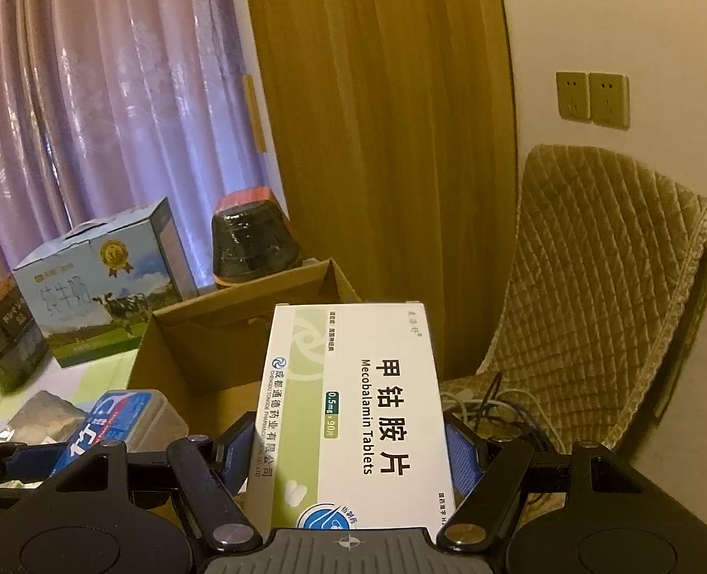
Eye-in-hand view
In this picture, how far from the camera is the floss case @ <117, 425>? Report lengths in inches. 6.1 in.
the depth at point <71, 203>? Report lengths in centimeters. 123.1 cm.
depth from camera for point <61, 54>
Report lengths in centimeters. 100.9 cm.
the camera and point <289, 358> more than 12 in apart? No.
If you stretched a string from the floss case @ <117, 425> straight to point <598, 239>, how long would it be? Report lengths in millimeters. 648 mm.
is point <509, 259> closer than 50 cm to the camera No.
